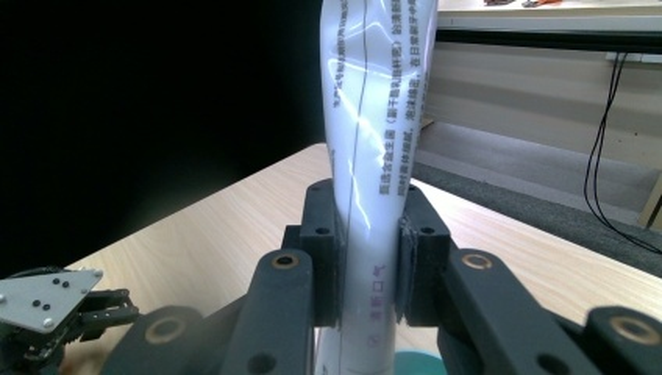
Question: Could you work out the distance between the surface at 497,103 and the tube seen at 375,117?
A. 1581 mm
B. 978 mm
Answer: A. 1581 mm

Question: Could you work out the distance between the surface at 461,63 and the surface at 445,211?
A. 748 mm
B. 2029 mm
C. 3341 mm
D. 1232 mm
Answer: D. 1232 mm

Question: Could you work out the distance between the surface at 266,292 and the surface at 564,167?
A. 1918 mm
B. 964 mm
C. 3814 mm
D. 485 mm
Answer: A. 1918 mm

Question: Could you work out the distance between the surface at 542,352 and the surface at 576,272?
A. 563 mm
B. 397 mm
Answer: B. 397 mm

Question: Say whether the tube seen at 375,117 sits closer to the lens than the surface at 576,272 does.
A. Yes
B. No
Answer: A. Yes

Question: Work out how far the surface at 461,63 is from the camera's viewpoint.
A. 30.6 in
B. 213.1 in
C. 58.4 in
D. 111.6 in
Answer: C. 58.4 in

